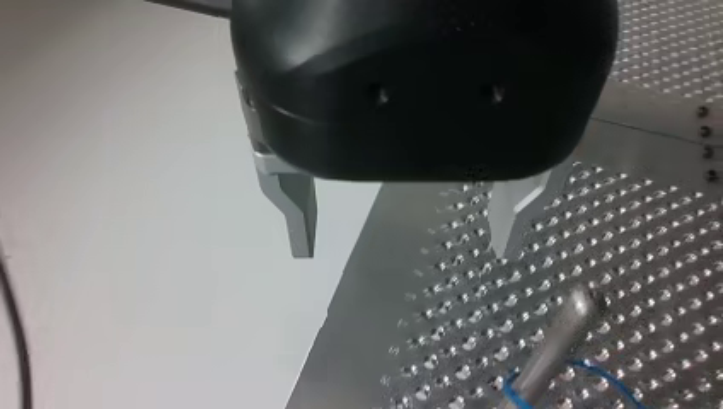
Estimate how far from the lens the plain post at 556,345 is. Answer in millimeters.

Roughly 183 mm.

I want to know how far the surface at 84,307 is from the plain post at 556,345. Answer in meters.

Roughly 0.301 m.

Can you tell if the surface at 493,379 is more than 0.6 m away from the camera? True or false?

False.

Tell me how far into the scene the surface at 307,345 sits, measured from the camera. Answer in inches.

Roughly 12.9 in.

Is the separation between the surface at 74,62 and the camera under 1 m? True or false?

True.

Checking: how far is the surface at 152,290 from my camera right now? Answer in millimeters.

Roughly 354 mm.

